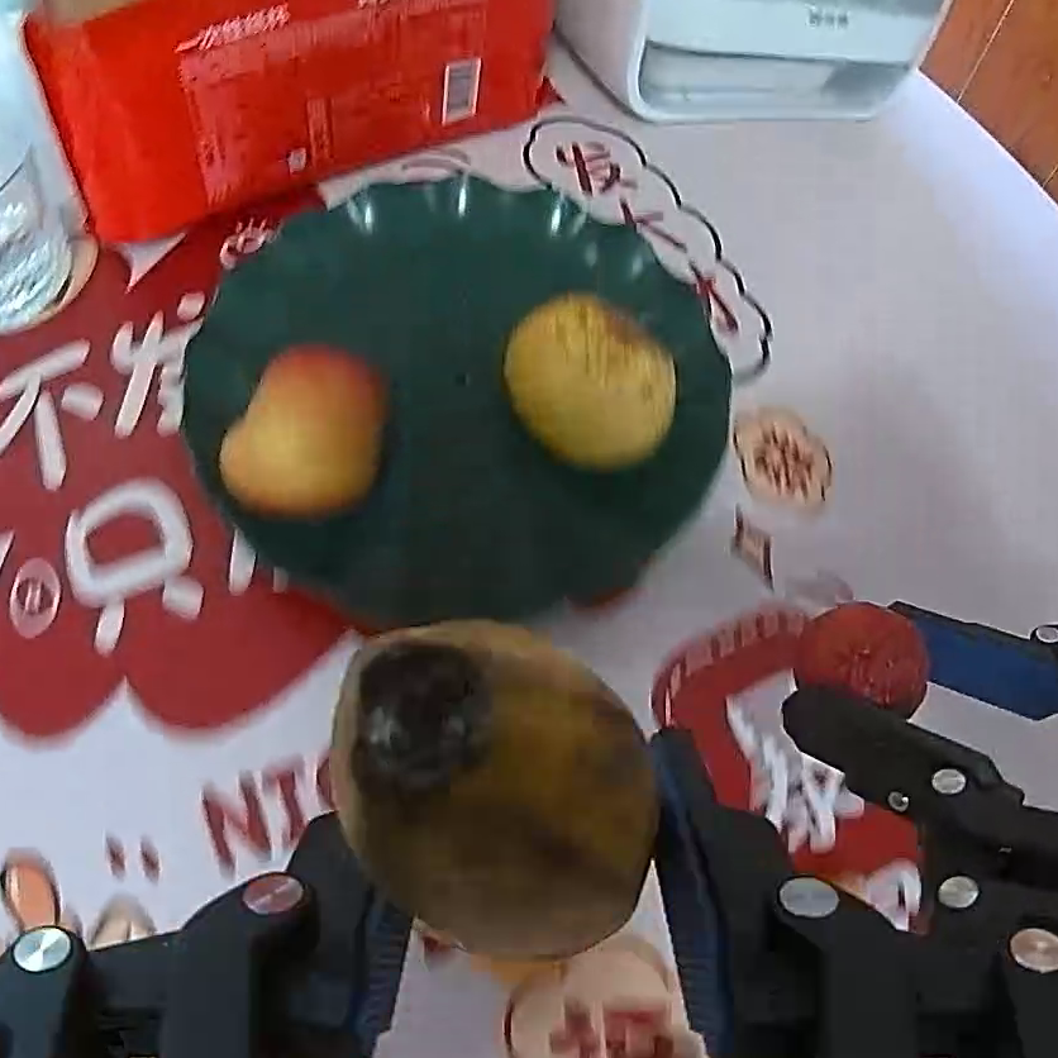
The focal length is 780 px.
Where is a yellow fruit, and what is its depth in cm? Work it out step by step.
Pixel: (590, 381)
Edge pixels: (521, 320), (657, 447)
Apparent span = sqrt((657 - 521)^2 + (447 - 320)^2) = 186 px
Actual span ≈ 7.4 cm
Depth = focal length * actual span / apparent span = 780 * 7.4 / 186 = 31.0 cm
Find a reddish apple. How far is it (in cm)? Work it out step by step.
Pixel: (305, 432)
Edge pixels: (286, 517), (320, 347)
Apparent span = sqrt((320 - 286)^2 + (517 - 347)^2) = 173 px
Actual span ≈ 6.4 cm
Depth = focal length * actual span / apparent span = 780 * 6.4 / 173 = 28.9 cm
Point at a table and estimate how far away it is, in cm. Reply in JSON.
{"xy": [976, 305], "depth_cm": 42.2}
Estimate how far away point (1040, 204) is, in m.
0.49
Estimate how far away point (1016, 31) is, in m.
1.32
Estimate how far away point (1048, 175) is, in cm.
147.8
